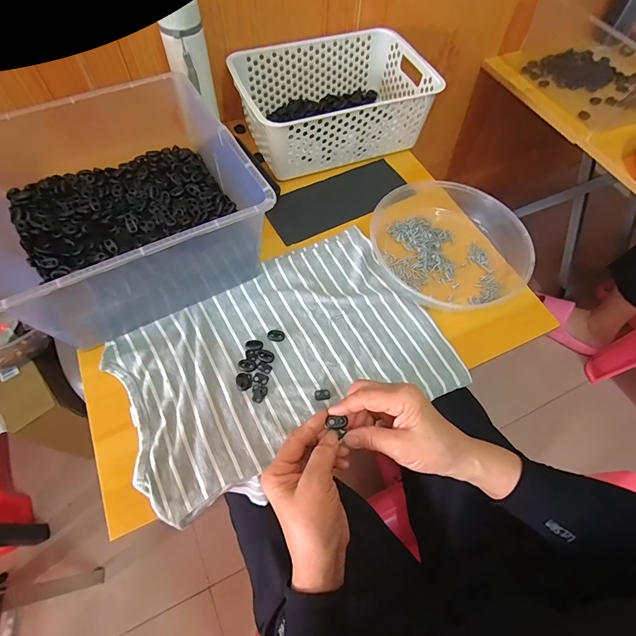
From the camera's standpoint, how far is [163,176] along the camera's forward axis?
56.1cm

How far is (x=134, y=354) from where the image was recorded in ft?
1.505

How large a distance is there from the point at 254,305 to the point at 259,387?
4.55 inches

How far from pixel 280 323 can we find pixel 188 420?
0.161m

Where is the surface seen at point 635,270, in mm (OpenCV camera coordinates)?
(863, -129, 1015)

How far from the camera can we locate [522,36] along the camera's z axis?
860 millimetres

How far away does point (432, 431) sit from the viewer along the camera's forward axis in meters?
0.335

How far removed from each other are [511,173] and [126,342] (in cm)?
107.7

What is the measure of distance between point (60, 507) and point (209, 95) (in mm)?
916

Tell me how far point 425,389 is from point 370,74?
0.622 metres

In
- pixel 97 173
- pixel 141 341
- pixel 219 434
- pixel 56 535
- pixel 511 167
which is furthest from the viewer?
pixel 511 167

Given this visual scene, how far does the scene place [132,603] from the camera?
2.491 ft

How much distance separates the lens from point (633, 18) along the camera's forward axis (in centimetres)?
85.4

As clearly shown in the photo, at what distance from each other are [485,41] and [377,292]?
0.719m

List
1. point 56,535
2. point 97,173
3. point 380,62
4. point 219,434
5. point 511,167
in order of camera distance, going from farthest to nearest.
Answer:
point 511,167 → point 56,535 → point 380,62 → point 97,173 → point 219,434

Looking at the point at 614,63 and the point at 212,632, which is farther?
the point at 614,63

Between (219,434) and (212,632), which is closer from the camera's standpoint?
(219,434)

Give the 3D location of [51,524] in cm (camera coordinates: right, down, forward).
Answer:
(-58.3, 45.3, 81.8)

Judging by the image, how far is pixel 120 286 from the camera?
49.2cm

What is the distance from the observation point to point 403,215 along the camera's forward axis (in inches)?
23.32

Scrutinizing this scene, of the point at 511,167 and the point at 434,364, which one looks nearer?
the point at 434,364

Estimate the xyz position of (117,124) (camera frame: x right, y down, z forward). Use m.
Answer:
(-0.313, -0.302, 0.585)

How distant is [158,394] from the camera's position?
0.439 m
